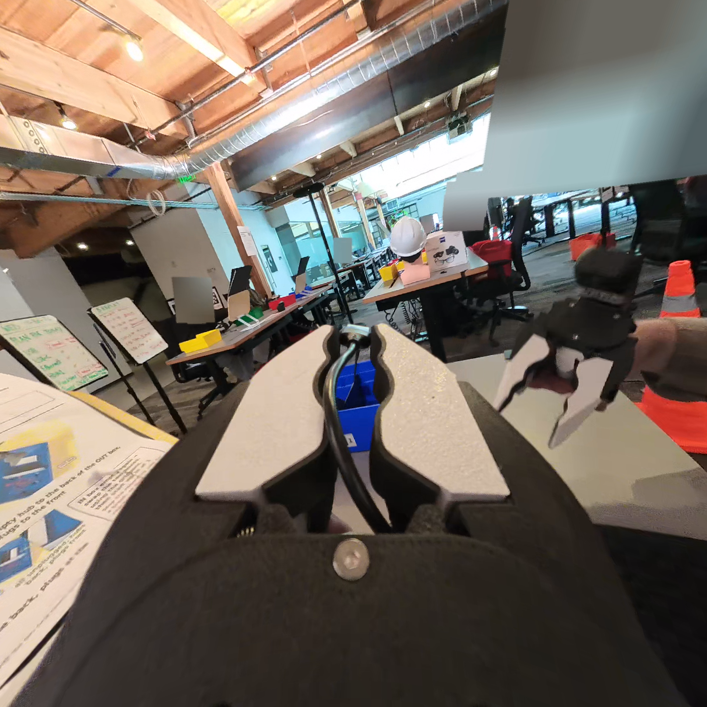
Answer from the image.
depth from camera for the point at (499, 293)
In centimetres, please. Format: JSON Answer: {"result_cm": 235.8}
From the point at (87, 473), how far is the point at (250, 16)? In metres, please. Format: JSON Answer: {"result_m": 4.402}
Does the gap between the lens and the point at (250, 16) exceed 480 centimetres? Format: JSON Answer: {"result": false}
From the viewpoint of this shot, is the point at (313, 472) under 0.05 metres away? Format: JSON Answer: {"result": false}
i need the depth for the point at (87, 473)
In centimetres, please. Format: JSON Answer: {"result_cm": 31.0}
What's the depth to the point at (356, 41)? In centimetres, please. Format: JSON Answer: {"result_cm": 333.4}
